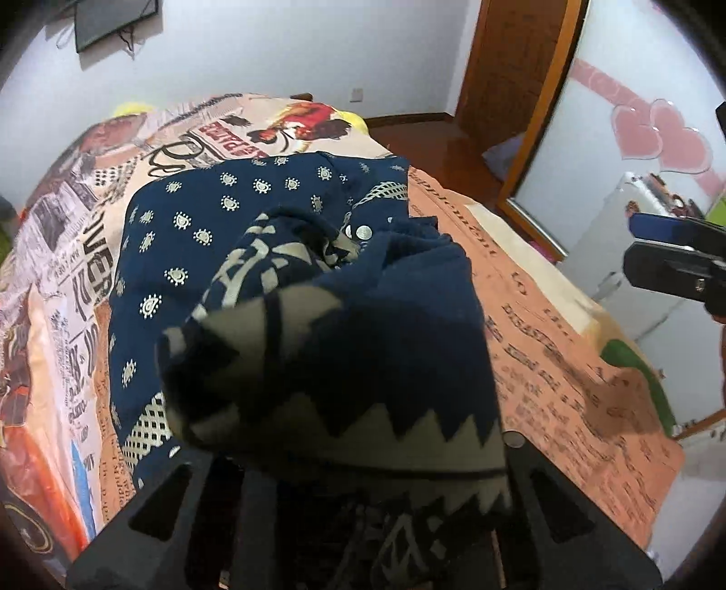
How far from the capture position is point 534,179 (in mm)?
973

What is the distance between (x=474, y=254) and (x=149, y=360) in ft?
0.847

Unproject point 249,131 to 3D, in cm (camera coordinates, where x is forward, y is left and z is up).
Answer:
(36.4, 18.2, 25.5)

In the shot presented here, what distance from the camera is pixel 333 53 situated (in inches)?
42.24

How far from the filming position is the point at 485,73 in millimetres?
1305

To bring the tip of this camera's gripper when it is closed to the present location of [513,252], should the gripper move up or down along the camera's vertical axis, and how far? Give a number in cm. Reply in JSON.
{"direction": "up", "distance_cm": 7.7}

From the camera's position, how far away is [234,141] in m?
0.341

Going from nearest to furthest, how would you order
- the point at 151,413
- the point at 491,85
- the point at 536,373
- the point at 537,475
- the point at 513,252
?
the point at 537,475 → the point at 151,413 → the point at 536,373 → the point at 513,252 → the point at 491,85

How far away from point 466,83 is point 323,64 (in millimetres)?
1057

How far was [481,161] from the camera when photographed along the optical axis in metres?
1.492

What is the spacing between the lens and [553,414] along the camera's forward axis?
140 millimetres

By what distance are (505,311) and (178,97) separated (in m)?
1.462

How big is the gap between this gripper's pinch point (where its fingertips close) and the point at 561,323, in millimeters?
186

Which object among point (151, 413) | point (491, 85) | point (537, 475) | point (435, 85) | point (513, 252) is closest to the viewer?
point (537, 475)

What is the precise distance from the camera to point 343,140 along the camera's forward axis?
0.370 metres

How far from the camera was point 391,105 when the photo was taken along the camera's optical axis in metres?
1.560

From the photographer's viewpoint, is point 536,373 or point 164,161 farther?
point 164,161

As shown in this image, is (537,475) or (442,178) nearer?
(537,475)

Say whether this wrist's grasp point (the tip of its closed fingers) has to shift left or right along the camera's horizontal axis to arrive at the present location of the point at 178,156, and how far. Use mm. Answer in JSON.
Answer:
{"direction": "left", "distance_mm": 269}

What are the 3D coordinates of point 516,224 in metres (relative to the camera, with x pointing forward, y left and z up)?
(1.127, -0.703, 0.311)

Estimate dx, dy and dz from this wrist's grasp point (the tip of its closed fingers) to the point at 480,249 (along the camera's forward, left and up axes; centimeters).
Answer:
(11.0, -10.8, 7.4)

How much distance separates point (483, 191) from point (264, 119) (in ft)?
4.031

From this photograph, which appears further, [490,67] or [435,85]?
[435,85]

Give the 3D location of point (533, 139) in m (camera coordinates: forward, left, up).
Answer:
(0.838, -0.678, 0.611)

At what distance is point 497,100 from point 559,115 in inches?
34.18

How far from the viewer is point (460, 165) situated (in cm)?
142.7

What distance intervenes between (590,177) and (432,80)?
4.490 ft
